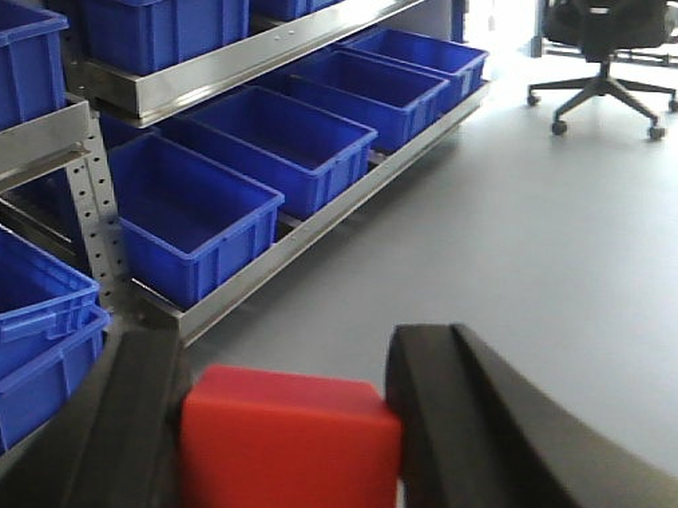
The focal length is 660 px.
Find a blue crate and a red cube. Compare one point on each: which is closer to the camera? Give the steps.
Blue crate: at (197, 219), depth ≈ 178.2 cm
Red cube: at (289, 453), depth ≈ 9.5 cm
Compare the depths: 9.5 < 178.2
Closer to the camera: red cube
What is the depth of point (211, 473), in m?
0.097
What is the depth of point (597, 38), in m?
2.577
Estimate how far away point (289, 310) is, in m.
1.825
